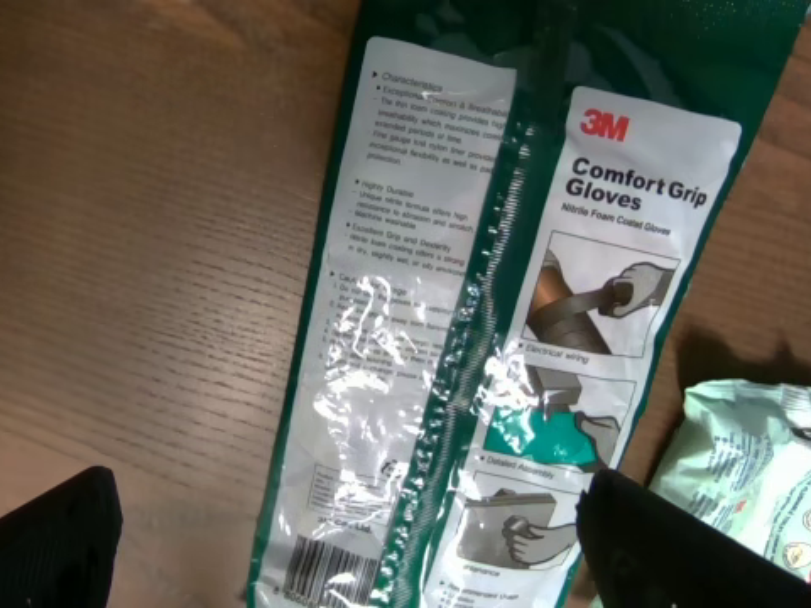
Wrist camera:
Could you tell me the side and height adjustment to line the gripper up with the package seen at x=549, y=119?
A: right by 6.7cm and down by 4.8cm B: left by 6.7cm and down by 4.8cm C: right by 6.7cm and up by 4.8cm D: left by 6.7cm and up by 4.8cm
-> C
How much more must the gripper move forward for its fingers to be level with the barcode?
A: 22.4cm B: 5.2cm C: 8.5cm D: 13.8cm
-> C
lateral offset of the barcode from the gripper fingers, in centimetres?
-> left by 0.5cm
How far ahead of the fingertips, along the approach axis, is the package seen at x=549, y=119?
A: 2.7cm B: 23.6cm C: 5.6cm D: 11.5cm
-> D
